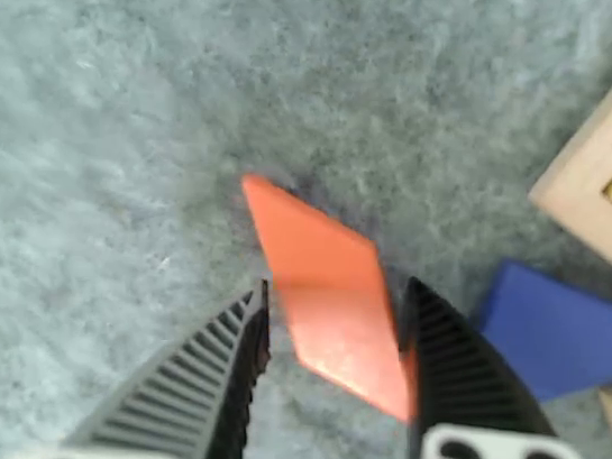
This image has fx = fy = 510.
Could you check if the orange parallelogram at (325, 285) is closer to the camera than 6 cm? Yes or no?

No.

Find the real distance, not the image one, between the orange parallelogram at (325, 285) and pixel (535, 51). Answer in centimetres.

Roughly 6.7 cm.

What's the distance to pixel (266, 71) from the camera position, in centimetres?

Roughly 11.2 cm.

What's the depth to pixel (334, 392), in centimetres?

Roughly 13.0 cm.

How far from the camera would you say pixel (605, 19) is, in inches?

Roughly 4.0 in.

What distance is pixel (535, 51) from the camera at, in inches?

Roughly 4.1 in.

